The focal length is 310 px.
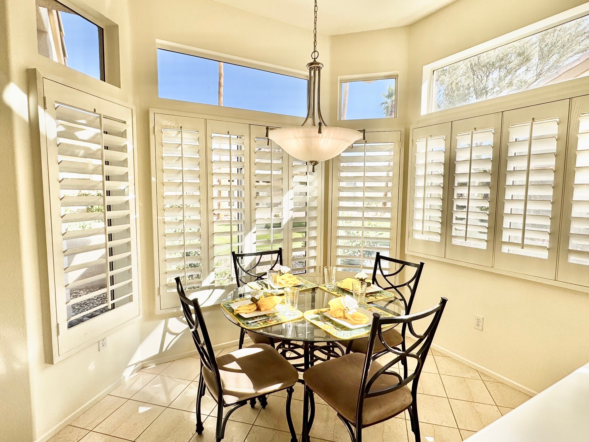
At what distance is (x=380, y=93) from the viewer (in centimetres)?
327

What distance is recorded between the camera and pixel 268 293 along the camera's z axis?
219cm

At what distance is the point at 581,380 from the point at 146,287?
2849 mm

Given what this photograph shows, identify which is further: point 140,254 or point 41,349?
point 140,254

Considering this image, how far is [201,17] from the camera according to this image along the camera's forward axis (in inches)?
106

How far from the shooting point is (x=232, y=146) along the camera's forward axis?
286 centimetres

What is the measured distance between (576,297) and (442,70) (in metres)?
2.17

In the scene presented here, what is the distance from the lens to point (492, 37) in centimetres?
251

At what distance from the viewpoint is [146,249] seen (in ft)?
8.64

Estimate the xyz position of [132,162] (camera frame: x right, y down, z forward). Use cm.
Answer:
(-126, -45, 244)

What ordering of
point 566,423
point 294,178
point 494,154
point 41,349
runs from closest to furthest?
point 566,423 → point 41,349 → point 494,154 → point 294,178

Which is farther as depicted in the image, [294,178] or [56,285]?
[294,178]

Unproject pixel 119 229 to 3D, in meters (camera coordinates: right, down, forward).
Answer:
(-1.28, 0.06, 2.30)

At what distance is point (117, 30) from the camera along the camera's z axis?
2314 millimetres

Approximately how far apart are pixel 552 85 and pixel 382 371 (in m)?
2.23

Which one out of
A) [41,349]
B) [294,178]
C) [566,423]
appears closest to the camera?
[566,423]

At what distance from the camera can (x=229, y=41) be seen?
2.84m

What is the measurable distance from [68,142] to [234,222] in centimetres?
136

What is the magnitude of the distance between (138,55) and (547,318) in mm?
3654

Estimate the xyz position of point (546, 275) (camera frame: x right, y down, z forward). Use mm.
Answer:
(1763, 380, 2199)

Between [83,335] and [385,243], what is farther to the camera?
[385,243]

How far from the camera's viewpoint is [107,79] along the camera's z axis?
2.39m

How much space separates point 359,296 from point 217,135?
181cm
